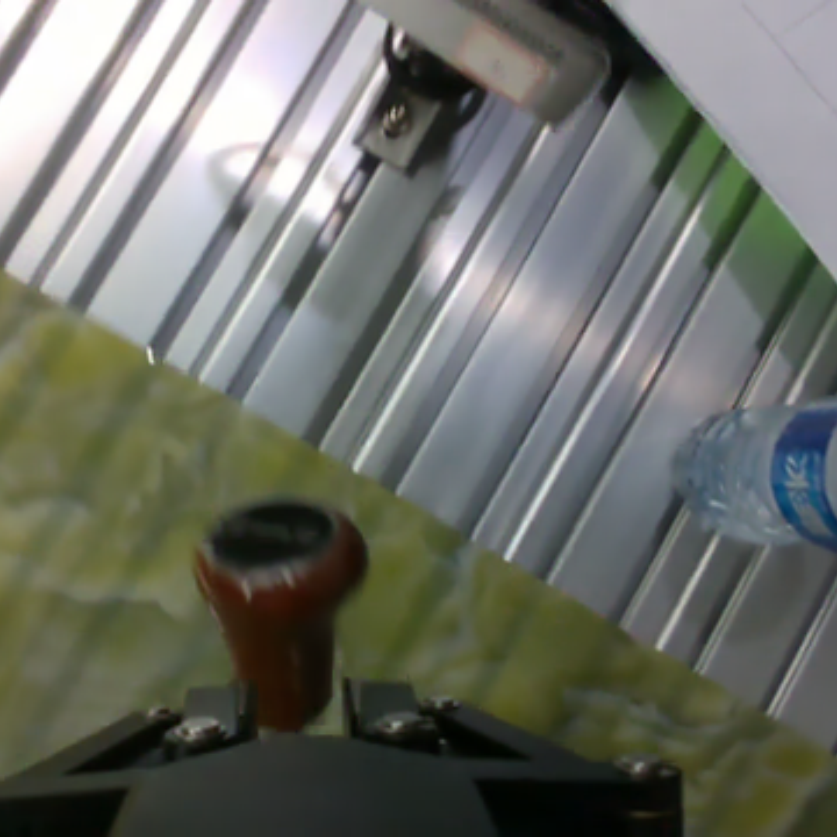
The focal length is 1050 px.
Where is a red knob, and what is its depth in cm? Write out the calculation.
Position in the image: (280, 559)
Edges: (201, 592), (334, 628)
Size in pixels = sqrt((334 - 201)**2 + (628 - 592)**2) = 138 px
Physical size ~ 3.6 cm
Depth = focal length * physical size / size in pixels = 1050 * 3.6 / 138 = 27.4 cm
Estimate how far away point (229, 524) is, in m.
0.284
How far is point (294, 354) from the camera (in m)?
0.468
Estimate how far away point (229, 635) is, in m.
0.279
